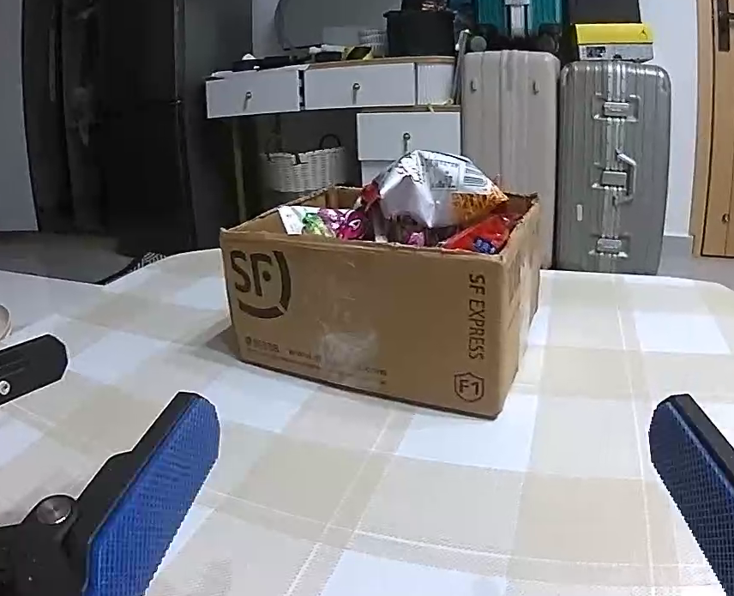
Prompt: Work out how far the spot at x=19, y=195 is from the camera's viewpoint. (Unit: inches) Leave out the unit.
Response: 109.7

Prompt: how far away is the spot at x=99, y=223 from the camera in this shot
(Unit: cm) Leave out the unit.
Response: 260.9

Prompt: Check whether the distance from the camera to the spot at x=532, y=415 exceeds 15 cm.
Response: yes

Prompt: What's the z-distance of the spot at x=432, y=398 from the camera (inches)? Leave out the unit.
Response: 13.4

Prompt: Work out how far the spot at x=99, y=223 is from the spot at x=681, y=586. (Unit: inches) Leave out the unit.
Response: 116.6

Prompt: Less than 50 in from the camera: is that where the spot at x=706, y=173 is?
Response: no

